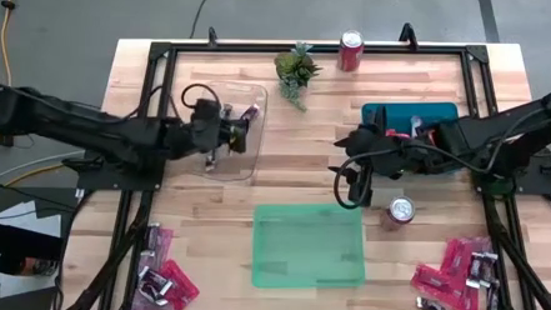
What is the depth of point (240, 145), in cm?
87.6
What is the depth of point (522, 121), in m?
0.635
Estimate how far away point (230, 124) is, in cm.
92.5
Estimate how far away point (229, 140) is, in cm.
89.0
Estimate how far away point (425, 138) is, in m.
0.652
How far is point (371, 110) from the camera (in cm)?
76.3
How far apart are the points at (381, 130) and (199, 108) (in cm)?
41.3
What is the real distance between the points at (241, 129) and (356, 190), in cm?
30.8
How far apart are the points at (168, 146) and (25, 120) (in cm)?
24.6
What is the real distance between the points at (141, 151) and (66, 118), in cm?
14.7
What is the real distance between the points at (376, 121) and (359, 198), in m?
0.149
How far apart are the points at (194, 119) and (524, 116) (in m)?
0.703
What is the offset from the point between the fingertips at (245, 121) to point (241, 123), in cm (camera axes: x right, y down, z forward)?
-0.6, 0.3, -2.1
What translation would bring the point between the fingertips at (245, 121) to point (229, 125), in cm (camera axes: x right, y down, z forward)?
-2.5, 0.7, -7.7
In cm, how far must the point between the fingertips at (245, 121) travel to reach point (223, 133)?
9.2
